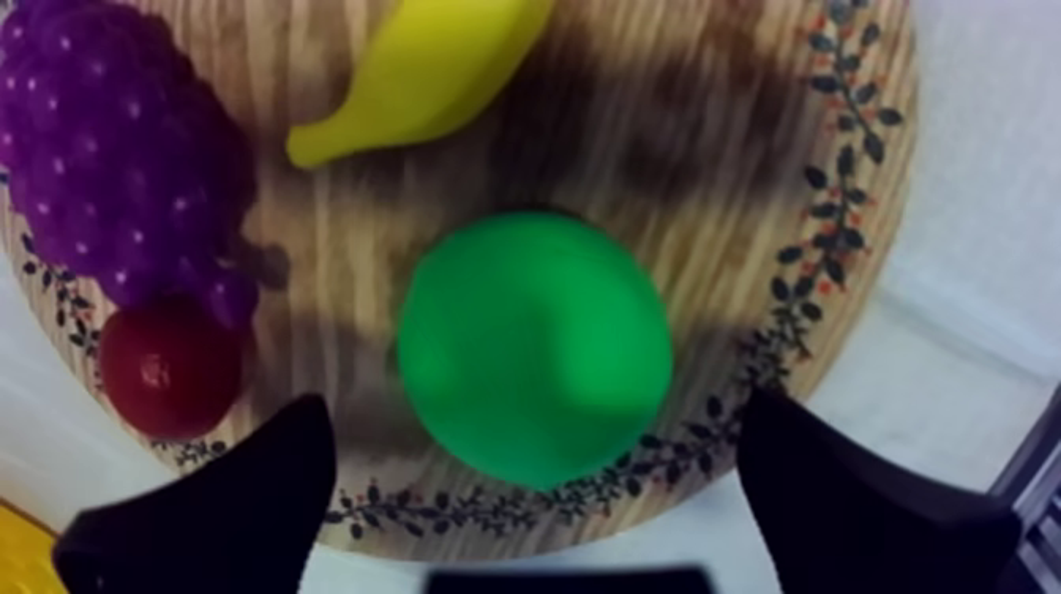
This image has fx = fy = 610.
- How wide is the green pear from the gripper's point of view?
1. 94 mm
2. 45 mm
3. 32 mm
4. 65 mm
- 4
- Which one's further back, the round wooden board or the banana?
1. the banana
2. the round wooden board
- 2
- When you look at this picture and think about how far things are from the camera, which would you say is nearer, the green pear or the small red fruit?
1. the green pear
2. the small red fruit
- 1
